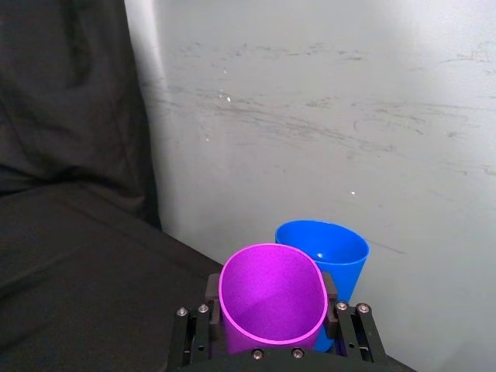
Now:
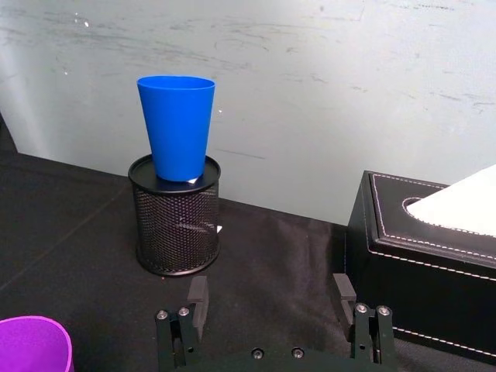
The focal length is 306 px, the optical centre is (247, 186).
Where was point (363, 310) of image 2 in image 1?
on the gripper
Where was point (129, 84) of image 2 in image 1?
[260, 154]
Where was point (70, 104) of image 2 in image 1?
[207, 166]
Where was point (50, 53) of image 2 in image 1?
[197, 122]
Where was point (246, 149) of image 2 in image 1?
[381, 238]
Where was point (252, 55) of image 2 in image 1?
[399, 137]
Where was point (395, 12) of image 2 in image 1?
out of view
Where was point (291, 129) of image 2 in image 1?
[445, 227]
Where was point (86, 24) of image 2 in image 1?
[228, 99]
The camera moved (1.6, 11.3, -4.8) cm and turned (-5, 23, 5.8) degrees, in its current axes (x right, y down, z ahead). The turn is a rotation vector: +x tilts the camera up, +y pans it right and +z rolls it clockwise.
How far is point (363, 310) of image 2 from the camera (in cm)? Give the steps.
Same point in image 1: it moves with the camera, so can't triangulate
Depth by eye ≈ 13.7 cm
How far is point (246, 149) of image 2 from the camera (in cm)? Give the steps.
Same point in image 1: (381, 238)
Lens distortion: small
Corrected for the turn = (381, 238) rotated by (5, -23, -5.8) degrees = (253, 201)
Disparity in y = 201 - 149 = 52 px
Pixels from centre = 201 - 186 = 15 px
Depth = (focal length · move down - pixels from centre · move ahead) / disparity = (306 · 11.3 - 15 · (-4.8)) / 52 = (3457.8 - (-72)) / 52 = 3529.8 / 52 = 67.9 cm
